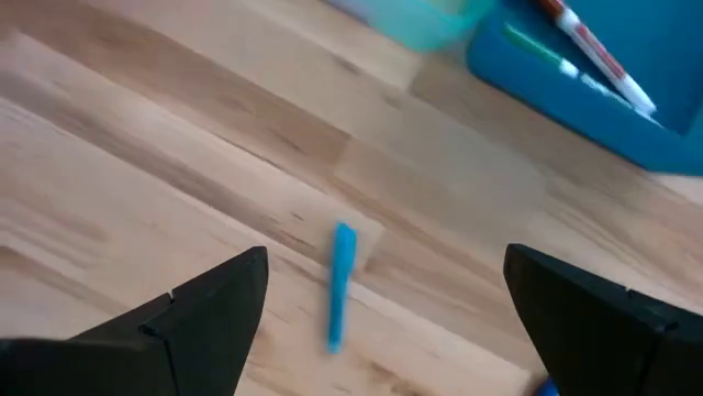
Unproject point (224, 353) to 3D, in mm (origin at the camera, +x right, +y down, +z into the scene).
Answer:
(-30, 35, 79)

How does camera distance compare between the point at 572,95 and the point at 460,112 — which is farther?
the point at 460,112

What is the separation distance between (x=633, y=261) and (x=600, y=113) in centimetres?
11.9

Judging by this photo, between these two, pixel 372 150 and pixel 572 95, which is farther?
pixel 372 150

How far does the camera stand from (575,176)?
24.8 cm

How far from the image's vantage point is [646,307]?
0.067 meters

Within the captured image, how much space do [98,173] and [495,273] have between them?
28.3 cm

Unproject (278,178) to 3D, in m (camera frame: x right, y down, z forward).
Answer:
(-0.055, -0.012, 0.244)

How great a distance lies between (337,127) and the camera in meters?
0.244

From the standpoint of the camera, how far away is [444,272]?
9.75 inches

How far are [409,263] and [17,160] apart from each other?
0.275 meters

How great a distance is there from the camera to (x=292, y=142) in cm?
24.3

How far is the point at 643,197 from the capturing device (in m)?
0.250

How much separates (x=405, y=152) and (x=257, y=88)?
0.110m

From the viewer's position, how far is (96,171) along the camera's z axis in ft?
0.786

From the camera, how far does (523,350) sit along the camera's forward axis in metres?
0.250

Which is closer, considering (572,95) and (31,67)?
(572,95)

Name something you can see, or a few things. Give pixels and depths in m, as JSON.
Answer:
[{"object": "light-blue marker", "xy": [339, 282], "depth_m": 0.245}]
